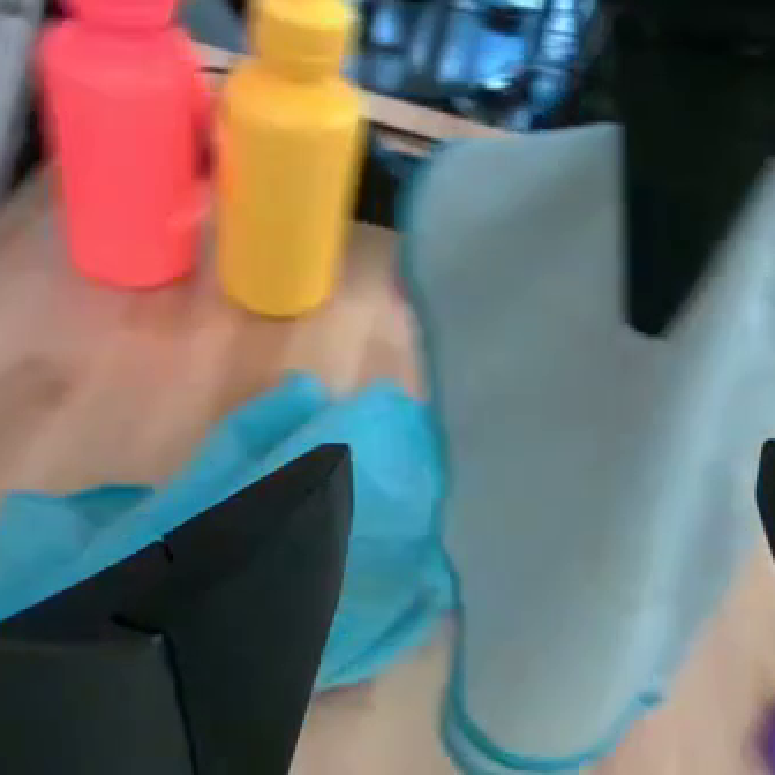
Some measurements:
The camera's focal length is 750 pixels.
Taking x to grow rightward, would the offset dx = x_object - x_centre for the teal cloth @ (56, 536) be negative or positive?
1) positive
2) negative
2) negative
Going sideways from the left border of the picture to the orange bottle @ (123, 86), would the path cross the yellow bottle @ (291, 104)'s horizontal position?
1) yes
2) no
2) no
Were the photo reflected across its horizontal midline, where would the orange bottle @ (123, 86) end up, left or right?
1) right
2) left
2) left
